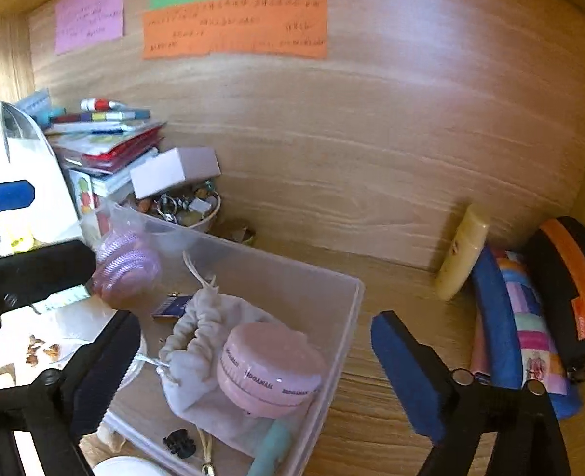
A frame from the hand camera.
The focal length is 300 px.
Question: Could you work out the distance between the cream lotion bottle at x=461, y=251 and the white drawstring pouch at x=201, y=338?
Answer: 25.1 centimetres

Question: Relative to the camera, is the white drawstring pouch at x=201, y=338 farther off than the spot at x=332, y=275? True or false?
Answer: false

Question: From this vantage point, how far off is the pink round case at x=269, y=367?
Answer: 14.0 centimetres

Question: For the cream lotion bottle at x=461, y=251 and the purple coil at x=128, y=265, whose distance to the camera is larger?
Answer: the cream lotion bottle

